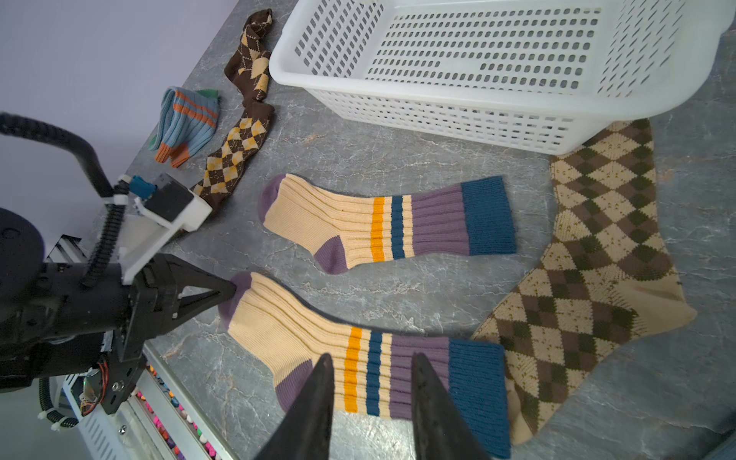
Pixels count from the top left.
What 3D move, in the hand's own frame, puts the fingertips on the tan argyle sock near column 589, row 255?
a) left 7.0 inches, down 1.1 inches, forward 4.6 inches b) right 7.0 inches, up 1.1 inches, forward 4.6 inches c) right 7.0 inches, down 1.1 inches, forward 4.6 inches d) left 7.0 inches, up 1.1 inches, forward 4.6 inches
c
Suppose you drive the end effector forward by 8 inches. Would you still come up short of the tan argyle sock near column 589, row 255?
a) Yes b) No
b
